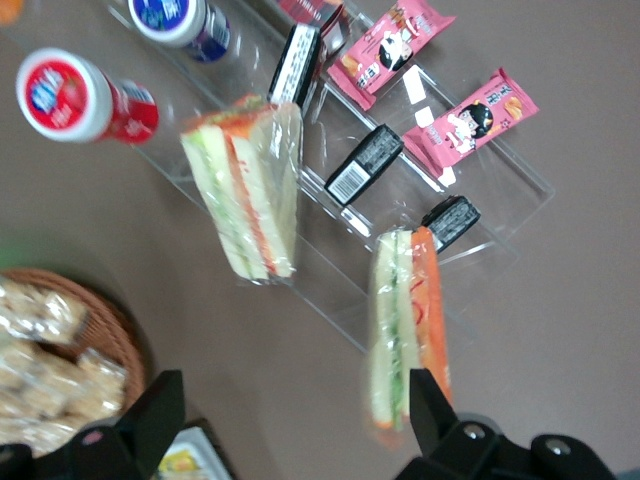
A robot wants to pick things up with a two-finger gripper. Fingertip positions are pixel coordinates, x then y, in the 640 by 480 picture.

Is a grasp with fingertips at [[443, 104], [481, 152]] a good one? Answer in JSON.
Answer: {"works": true}

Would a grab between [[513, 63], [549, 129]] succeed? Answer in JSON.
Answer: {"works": false, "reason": "slips"}

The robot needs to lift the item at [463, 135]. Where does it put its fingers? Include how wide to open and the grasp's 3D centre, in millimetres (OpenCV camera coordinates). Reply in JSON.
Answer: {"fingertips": [[447, 99], [482, 153]], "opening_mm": 69, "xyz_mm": [149, -120, 406]}

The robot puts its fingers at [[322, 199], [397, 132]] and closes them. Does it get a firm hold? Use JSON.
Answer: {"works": false, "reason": "blocked"}

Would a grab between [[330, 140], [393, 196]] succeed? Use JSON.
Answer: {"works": false, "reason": "blocked"}

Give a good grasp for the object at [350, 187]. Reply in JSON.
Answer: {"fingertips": [[353, 124], [378, 202]]}

